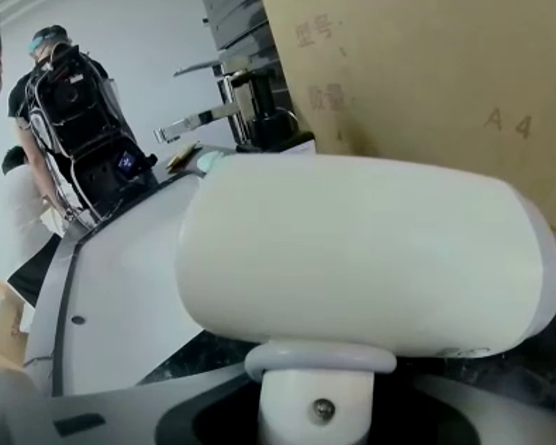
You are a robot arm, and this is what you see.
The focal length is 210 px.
Question: I'd like the distance from the camera to the surface at (199, 289). Round it. Reply in plain English.
Answer: It's about 7 centimeters away.

Question: I need to know: is the white hair dryer at (368, 275) over 10 centimeters from the camera? Not visible? Then just say NOT_FOUND.
Answer: no

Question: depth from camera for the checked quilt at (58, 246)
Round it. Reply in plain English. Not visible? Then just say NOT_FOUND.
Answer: NOT_FOUND

